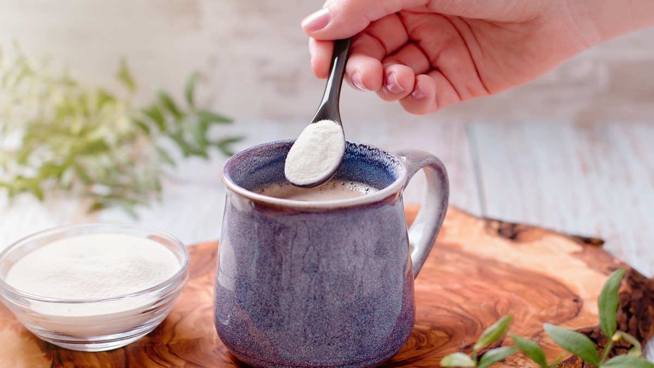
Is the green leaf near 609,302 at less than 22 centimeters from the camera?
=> No
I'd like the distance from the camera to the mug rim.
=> Around 42.8 centimeters.
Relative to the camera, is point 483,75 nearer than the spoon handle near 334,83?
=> No
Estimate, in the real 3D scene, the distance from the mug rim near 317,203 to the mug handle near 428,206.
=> ~10.0 centimeters
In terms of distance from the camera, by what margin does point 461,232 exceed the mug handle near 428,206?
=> About 9.8 centimeters further away.
